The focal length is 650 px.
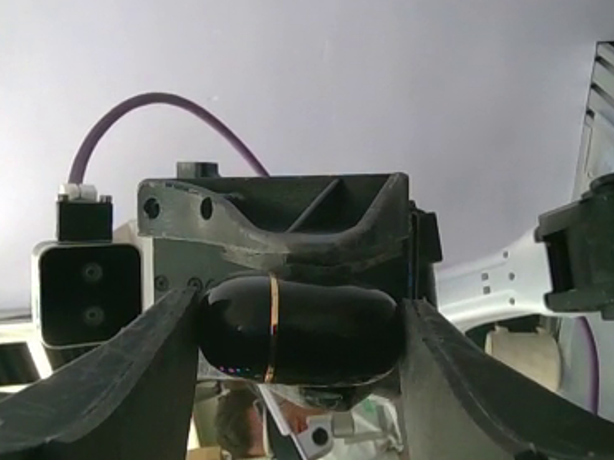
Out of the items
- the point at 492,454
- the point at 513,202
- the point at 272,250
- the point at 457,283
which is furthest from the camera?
the point at 513,202

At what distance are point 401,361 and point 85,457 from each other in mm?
76

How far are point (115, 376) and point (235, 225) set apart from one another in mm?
99

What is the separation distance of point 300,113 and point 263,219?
0.49 metres

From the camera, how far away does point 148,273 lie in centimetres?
27.4

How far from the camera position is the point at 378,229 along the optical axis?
0.18m

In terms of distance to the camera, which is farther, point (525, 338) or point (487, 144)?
point (525, 338)

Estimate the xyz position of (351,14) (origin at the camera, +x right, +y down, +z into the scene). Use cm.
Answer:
(4.4, -21.3, 64.0)

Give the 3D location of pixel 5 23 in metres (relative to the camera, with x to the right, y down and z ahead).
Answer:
(-0.295, -0.202, 0.634)

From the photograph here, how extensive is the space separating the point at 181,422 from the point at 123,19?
59.5 cm

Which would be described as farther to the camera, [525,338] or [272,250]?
[525,338]

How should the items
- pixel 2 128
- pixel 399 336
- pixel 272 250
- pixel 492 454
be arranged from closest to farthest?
1. pixel 492 454
2. pixel 399 336
3. pixel 272 250
4. pixel 2 128

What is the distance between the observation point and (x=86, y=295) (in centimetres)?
26.5

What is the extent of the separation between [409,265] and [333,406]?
6.6 centimetres

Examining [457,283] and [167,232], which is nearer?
[167,232]

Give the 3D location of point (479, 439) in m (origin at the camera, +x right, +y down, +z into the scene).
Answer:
(0.019, 0.024, 0.072)

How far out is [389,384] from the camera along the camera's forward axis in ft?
0.57

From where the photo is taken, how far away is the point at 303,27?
2.119 ft

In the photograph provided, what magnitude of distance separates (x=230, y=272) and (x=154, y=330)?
12.0cm

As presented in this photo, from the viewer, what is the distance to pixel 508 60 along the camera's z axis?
2.199 ft

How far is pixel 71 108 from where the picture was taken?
68.5 cm

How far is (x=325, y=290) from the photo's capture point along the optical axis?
0.427 ft

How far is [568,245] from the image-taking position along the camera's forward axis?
412 millimetres
